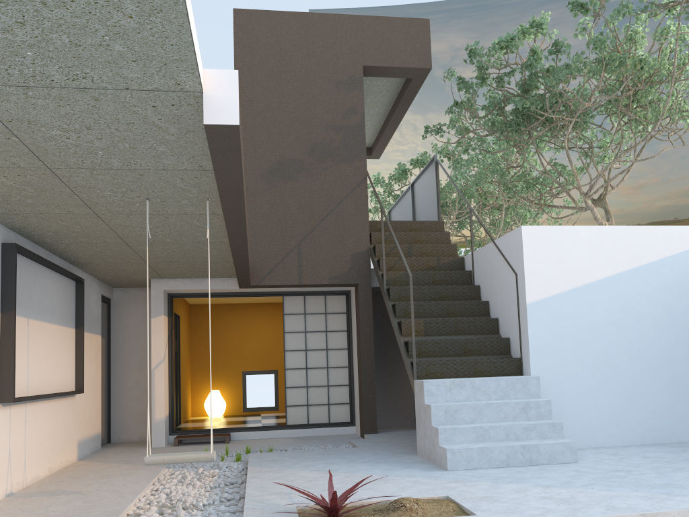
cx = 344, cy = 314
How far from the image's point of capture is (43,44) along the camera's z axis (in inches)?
87.3

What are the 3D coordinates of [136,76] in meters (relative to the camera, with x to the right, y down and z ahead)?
(-0.87, -1.00, 2.48)

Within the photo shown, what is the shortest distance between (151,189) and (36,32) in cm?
189

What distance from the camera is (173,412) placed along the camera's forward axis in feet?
26.7

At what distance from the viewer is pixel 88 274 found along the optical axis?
727cm

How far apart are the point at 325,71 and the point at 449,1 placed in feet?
50.8

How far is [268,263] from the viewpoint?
775 cm

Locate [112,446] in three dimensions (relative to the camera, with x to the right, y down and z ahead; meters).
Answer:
(-3.08, 1.75, 7.88)

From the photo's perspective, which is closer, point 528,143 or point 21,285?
point 21,285

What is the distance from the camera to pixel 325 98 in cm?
807

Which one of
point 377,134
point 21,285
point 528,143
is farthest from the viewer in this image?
point 377,134

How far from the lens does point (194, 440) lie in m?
8.06

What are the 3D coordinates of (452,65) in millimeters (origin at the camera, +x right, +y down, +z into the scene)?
(3767, -8683, 20722)

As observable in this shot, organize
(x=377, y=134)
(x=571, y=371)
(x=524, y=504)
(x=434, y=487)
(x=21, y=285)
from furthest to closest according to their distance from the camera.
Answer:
(x=377, y=134) → (x=571, y=371) → (x=21, y=285) → (x=434, y=487) → (x=524, y=504)

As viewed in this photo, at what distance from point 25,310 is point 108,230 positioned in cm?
104

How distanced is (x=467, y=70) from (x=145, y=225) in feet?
60.5

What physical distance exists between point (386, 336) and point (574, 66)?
4.29 meters

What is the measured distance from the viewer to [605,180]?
9.05 metres

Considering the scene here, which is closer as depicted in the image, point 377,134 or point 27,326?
point 27,326

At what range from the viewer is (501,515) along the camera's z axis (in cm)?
343

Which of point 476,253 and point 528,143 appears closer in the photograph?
point 476,253

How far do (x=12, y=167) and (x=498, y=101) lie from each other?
23.0 ft

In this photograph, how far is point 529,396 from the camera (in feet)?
18.7
